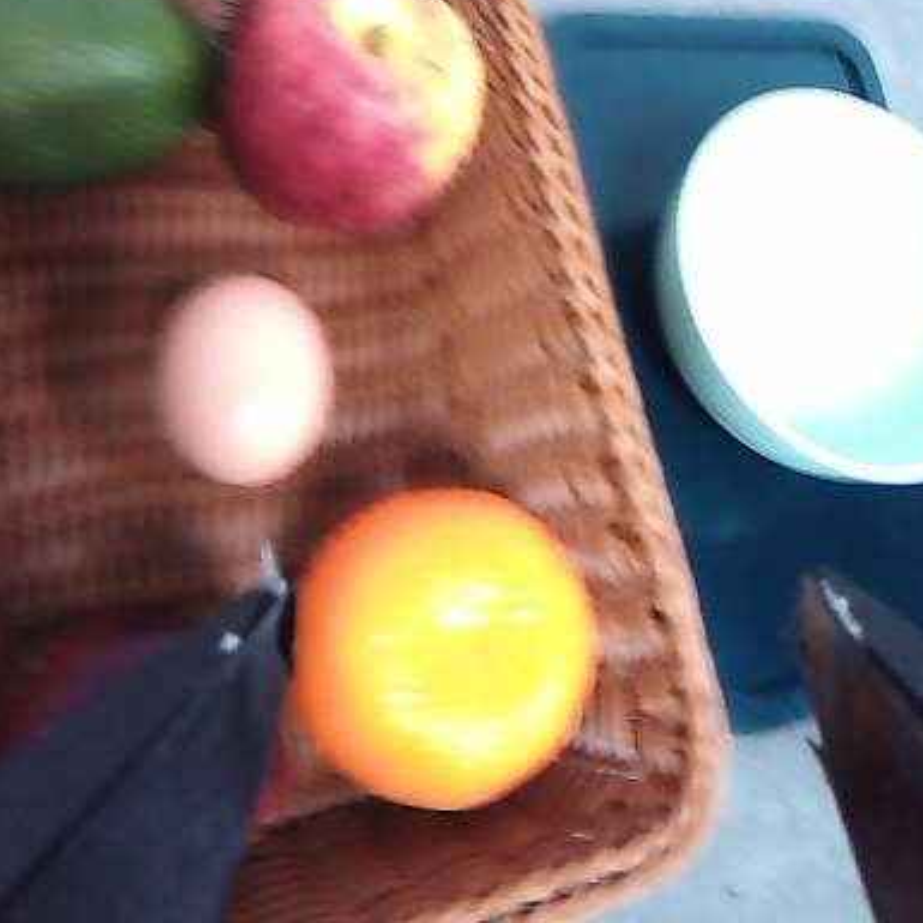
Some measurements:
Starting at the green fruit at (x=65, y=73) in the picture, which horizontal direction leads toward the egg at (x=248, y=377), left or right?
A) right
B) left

A) right

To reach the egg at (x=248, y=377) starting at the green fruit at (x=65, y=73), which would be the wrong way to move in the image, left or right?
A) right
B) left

B) left

